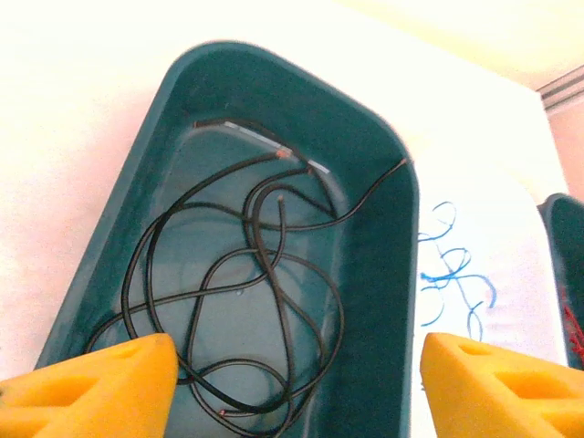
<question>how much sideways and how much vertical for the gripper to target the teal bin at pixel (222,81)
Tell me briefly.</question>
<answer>It needs 44mm to the left and 54mm up.</answer>
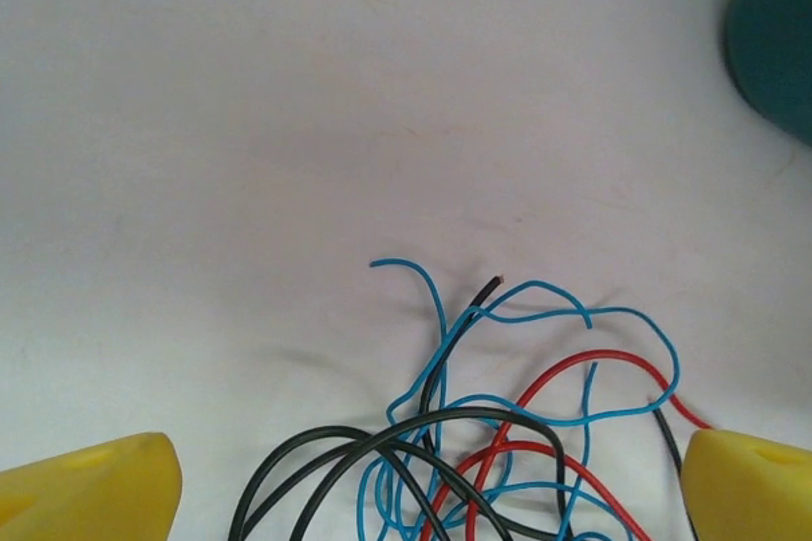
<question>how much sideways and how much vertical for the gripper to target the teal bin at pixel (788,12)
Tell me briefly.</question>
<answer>It needs 132mm to the right and 72mm up.</answer>
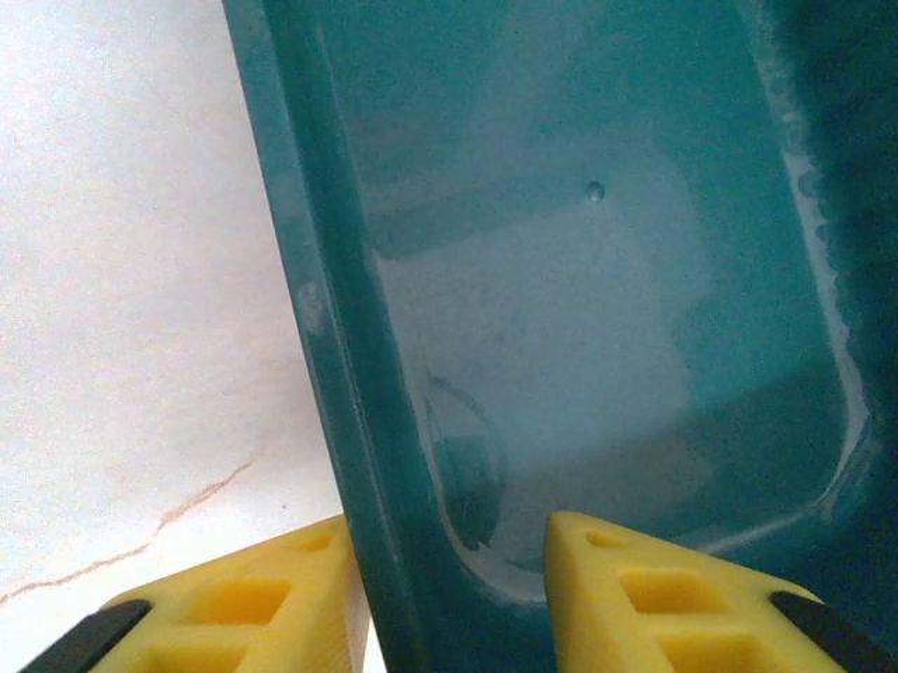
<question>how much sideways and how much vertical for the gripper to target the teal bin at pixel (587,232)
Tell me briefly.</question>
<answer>It needs 34mm to the right and 33mm up.</answer>
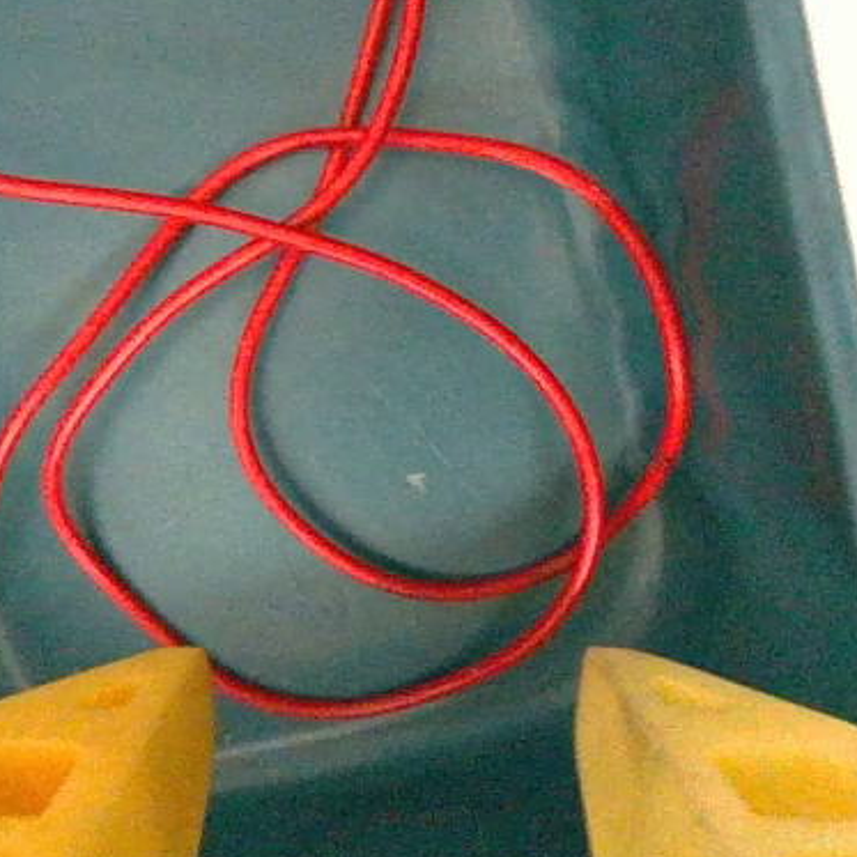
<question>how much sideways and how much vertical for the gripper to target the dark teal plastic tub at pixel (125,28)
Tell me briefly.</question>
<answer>It needs 47mm to the left and 56mm up.</answer>
